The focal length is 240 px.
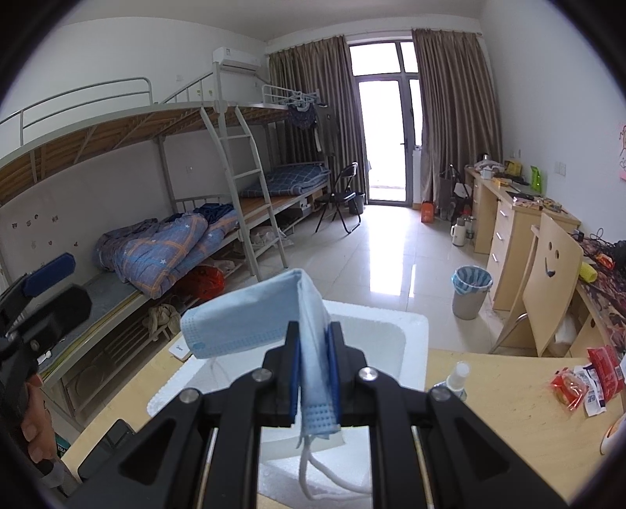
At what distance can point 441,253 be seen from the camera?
6.742 ft

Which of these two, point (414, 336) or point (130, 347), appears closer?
point (414, 336)

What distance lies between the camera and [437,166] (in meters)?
2.635

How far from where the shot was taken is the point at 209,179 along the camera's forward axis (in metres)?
2.559

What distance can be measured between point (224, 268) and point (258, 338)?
198.5 cm

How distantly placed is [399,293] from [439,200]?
1.719 meters

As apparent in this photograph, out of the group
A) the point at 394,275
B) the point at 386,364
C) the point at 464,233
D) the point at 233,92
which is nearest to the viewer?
the point at 386,364

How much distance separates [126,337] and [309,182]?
2.634m

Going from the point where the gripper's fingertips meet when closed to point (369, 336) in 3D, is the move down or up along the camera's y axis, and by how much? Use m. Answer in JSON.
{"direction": "down", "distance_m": 0.025}

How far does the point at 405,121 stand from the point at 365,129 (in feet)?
2.023

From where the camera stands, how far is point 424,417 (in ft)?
0.198

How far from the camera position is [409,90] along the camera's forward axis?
2459 millimetres

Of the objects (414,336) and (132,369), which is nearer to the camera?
(414,336)

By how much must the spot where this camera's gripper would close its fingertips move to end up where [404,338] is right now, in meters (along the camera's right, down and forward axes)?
(0.072, 0.020, 0.046)

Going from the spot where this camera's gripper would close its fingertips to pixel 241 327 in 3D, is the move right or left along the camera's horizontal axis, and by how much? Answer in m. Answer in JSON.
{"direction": "left", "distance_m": 0.045}

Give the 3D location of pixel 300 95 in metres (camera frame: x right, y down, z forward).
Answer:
(-0.153, -1.990, 2.281)

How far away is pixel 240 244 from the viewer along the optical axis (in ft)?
7.464

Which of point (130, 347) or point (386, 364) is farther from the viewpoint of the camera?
point (130, 347)

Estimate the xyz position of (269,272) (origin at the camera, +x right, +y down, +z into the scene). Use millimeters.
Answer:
(-386, 50, 2086)

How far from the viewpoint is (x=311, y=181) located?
117.11 inches

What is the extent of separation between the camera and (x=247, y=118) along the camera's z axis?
7.482 ft

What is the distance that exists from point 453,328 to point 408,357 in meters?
1.394

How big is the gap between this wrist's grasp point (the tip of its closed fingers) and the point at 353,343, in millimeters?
95

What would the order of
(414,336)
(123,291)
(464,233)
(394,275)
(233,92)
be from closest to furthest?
(414,336) < (123,291) < (394,275) < (464,233) < (233,92)

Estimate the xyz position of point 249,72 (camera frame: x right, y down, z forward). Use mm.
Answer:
(-949, -2857, 2581)

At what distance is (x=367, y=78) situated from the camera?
259.7 cm

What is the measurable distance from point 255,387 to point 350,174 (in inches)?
103.22
